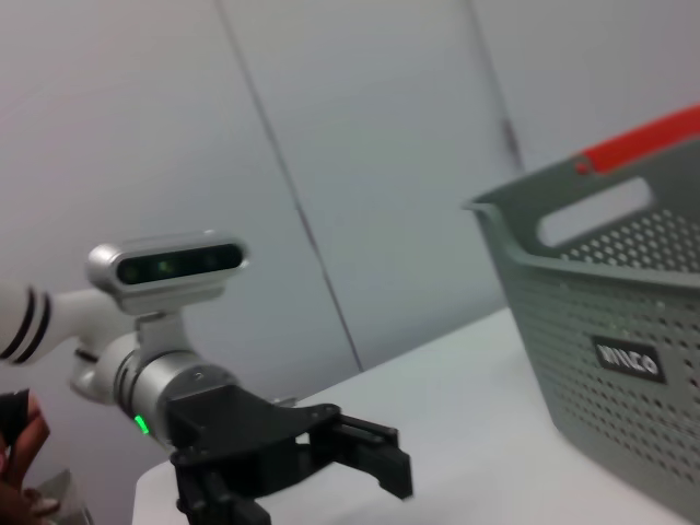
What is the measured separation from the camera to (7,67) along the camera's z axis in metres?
0.794

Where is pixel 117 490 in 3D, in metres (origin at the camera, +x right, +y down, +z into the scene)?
(-0.315, 0.298, 0.881)

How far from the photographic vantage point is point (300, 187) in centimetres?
86.6

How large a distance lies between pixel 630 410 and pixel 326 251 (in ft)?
1.781

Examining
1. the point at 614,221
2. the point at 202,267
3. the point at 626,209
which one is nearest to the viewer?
the point at 202,267

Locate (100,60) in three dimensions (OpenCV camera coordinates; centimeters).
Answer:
(-31.0, -24.7, 80.8)

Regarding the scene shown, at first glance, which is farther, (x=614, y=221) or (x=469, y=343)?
(x=469, y=343)

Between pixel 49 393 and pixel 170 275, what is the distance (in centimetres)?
53.3

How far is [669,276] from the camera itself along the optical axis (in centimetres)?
31.0

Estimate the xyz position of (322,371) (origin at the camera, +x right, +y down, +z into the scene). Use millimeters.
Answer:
(-47, 145, 903)

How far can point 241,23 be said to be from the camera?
827 millimetres

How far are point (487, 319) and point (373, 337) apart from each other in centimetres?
15.8

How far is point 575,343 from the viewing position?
0.419m

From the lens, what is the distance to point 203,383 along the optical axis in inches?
16.64

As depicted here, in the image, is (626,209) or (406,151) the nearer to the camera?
(626,209)

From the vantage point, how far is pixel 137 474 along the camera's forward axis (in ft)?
2.893

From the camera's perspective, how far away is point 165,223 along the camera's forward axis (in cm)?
84.6

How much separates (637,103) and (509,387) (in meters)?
0.310

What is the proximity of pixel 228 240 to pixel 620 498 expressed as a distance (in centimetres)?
30.1

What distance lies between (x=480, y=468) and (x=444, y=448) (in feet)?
0.172

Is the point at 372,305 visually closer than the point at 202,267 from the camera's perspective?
No

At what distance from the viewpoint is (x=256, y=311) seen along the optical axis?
0.880 meters

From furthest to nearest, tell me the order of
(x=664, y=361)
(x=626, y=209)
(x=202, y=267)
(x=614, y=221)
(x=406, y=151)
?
(x=406, y=151) > (x=626, y=209) > (x=614, y=221) > (x=202, y=267) > (x=664, y=361)
